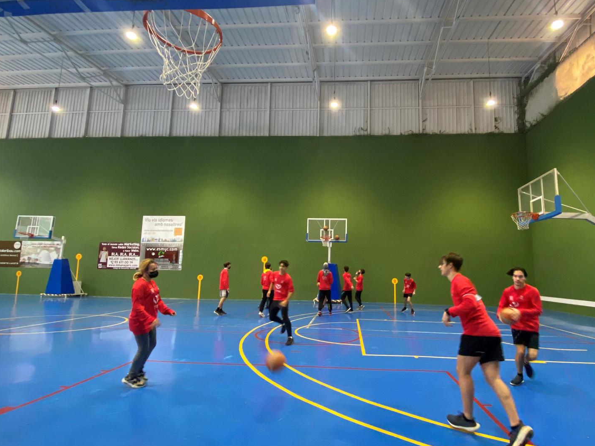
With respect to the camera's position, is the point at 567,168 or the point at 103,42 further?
the point at 103,42

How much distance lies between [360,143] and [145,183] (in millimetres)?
12695

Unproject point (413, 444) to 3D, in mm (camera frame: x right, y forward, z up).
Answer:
(1167, 3259, -2203)

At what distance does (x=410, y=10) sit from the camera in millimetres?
13934

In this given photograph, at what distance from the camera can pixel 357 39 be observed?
16.0 m

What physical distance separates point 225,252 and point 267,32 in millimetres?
11345

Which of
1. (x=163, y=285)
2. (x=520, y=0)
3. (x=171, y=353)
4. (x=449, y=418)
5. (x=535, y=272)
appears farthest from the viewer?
(x=163, y=285)

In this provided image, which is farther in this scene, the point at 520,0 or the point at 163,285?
the point at 163,285

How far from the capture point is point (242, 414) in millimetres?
4039

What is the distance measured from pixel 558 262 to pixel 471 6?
466 inches

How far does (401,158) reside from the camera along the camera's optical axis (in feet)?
61.2

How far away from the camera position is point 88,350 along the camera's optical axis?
723cm

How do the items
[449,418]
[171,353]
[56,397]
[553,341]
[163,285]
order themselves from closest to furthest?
[449,418]
[56,397]
[171,353]
[553,341]
[163,285]

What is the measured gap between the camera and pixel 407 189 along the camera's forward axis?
60.3ft

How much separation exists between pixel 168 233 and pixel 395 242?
1279 cm

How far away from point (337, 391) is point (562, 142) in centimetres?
1606

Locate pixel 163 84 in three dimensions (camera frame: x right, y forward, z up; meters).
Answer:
(-7.96, 21.31, 8.35)

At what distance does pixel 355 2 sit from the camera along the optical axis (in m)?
13.8

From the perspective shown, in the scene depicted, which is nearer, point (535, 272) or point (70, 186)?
point (535, 272)

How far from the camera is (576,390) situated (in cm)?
472

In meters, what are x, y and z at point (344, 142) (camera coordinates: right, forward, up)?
(2.76, 19.30, 4.65)

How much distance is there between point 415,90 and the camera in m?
18.8

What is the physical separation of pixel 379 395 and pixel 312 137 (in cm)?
1670
